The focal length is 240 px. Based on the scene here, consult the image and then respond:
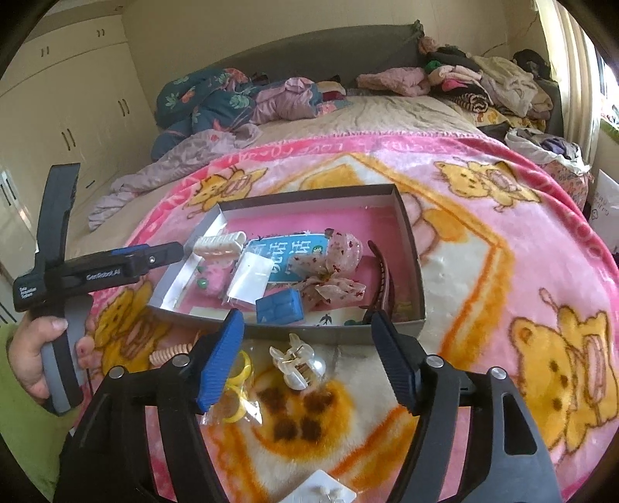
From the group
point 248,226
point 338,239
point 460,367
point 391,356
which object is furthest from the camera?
point 248,226

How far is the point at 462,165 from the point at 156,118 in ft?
5.064

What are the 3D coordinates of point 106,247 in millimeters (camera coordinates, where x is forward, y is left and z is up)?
(547, 631, 21)

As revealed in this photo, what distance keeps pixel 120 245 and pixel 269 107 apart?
3.292 ft

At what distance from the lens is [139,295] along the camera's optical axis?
31.2 centimetres

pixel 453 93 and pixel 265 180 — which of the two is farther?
pixel 453 93

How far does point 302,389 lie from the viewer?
0.178 meters

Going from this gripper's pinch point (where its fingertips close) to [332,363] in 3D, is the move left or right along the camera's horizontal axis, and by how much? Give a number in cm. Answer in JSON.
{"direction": "right", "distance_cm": 2.1}

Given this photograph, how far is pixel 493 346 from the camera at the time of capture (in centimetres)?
15.5

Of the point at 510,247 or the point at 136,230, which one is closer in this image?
the point at 510,247

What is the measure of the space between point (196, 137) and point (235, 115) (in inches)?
11.44

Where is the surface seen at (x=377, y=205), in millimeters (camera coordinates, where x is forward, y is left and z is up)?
(343, -105, 74)

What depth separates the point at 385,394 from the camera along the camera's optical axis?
16.2 cm

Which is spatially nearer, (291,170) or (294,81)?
(291,170)

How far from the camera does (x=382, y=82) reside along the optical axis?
1.151 metres

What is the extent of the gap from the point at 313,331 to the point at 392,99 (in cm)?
140.4

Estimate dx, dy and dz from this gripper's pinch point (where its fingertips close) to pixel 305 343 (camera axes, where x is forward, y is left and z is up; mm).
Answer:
(76, 3, -44)

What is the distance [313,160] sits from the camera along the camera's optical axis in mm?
531

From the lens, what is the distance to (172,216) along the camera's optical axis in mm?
500

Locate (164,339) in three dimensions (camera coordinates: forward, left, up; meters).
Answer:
(0.248, 0.182, -0.108)

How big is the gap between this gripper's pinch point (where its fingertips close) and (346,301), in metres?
0.074

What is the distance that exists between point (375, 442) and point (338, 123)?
3.185 ft

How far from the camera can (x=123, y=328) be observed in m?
0.266

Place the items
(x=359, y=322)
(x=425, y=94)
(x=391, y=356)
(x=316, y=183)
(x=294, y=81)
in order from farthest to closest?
(x=425, y=94) > (x=294, y=81) > (x=316, y=183) > (x=359, y=322) > (x=391, y=356)

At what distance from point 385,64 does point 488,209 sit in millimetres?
1702

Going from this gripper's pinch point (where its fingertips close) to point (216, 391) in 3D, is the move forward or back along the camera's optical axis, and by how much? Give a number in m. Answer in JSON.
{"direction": "back", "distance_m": 0.056}

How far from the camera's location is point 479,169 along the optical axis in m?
0.381
